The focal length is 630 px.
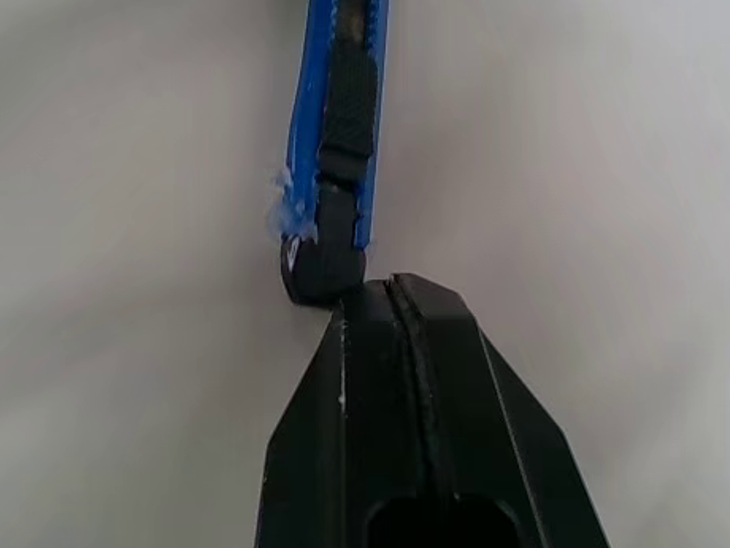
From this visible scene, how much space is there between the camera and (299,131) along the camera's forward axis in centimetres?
10.5

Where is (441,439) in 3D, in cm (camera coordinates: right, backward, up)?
(0.7, -6.1, -1.6)

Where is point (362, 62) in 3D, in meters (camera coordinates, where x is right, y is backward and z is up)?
(-0.001, -0.115, 0.040)

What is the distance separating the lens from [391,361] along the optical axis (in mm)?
70

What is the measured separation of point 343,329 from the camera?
7.3 centimetres

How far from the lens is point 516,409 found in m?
0.066

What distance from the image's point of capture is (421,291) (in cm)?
8.3

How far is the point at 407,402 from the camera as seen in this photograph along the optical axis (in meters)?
0.065

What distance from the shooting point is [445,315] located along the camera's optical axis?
7.5 cm

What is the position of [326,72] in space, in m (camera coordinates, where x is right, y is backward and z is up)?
(-0.007, -0.112, 0.037)

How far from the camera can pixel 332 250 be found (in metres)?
0.100

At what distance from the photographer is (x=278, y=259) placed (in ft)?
0.390
